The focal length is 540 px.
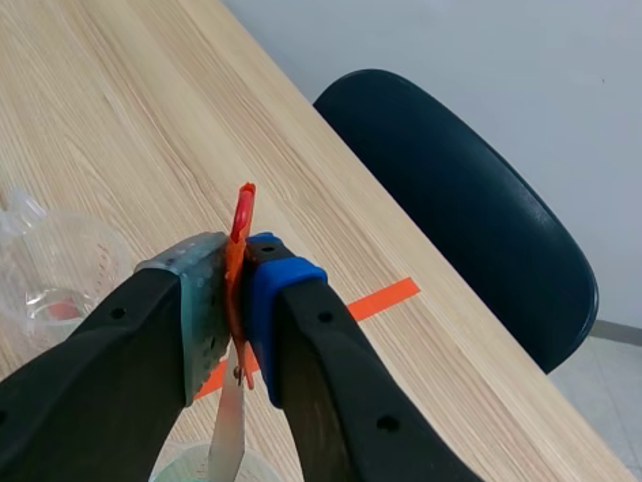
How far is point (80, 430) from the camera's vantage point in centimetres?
7.0

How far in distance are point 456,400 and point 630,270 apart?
3.880 feet

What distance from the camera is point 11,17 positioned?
60.3 centimetres

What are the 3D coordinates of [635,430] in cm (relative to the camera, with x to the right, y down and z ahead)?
(88.6, 53.5, 154.1)

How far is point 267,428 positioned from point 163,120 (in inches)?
13.98

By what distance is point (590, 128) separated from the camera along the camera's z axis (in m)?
1.092

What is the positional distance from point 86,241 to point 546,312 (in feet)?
1.496

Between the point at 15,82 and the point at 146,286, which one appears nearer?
the point at 146,286

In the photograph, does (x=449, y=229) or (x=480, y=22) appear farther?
(x=480, y=22)

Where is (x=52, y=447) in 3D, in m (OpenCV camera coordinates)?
(-0.033, 0.025, 0.063)

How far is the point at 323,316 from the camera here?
93 millimetres

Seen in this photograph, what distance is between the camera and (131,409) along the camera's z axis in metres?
0.084

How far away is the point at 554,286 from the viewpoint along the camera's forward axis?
0.573 m

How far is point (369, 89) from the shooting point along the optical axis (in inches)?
26.87

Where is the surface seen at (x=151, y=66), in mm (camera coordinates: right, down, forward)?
(-207, -214, 637)

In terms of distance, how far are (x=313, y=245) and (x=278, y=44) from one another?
523mm

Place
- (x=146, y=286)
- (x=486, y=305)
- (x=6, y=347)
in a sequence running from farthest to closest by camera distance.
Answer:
(x=486, y=305), (x=6, y=347), (x=146, y=286)

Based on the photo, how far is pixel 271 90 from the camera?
2.262 ft

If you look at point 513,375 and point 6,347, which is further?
point 513,375

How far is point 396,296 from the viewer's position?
54.3 centimetres

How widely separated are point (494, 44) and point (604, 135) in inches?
13.39

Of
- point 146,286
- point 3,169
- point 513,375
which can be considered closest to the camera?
point 146,286

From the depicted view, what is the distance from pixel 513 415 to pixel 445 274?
0.520 feet
